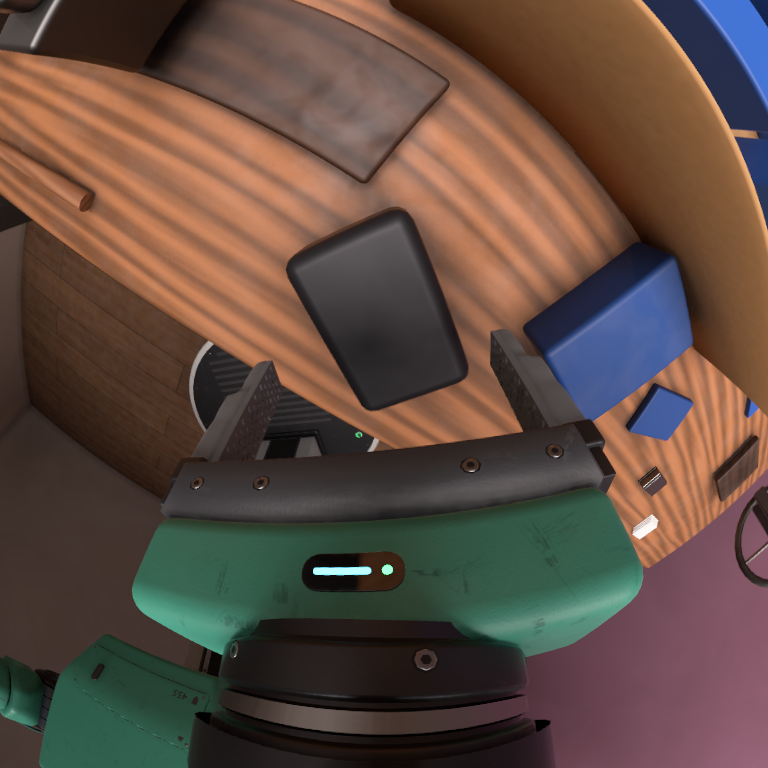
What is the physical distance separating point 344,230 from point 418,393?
0.113m

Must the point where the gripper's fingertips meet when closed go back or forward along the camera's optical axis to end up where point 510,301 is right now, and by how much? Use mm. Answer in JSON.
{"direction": "forward", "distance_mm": 65}

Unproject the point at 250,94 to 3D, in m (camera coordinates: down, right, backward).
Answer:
(-0.180, -0.083, -0.136)

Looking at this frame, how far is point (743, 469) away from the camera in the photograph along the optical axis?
346mm

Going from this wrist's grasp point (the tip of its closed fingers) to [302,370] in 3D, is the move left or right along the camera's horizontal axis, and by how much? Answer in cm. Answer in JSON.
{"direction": "left", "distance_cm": 6.6}

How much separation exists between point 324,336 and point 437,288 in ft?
0.239

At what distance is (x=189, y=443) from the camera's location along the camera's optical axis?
4.377 feet

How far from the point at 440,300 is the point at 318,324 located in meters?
0.073

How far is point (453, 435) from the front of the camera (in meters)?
0.304

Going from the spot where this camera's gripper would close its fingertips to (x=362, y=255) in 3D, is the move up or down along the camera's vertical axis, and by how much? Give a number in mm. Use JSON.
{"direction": "up", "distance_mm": 57}

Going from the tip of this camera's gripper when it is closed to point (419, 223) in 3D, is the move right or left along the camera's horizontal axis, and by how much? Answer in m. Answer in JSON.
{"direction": "right", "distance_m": 0.025}

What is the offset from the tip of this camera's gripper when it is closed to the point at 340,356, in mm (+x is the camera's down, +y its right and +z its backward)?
(-6, -26, -38)

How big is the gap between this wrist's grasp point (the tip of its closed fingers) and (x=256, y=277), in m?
0.128

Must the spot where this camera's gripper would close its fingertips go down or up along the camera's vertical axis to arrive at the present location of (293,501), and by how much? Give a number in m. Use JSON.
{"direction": "down", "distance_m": 0.038}

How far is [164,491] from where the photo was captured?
1.579 m

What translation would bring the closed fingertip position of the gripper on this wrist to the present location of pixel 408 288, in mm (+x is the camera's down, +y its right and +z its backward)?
(-42, 15, -13)

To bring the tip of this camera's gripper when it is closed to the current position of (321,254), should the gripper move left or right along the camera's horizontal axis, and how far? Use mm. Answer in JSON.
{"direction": "left", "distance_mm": 33}

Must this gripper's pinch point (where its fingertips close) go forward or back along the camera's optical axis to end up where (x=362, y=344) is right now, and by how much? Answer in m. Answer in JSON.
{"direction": "forward", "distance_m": 0.032}

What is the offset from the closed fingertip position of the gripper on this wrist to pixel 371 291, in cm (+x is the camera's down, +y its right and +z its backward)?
(-4.0, -0.6, -1.4)

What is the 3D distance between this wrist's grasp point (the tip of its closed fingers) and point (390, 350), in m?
0.036
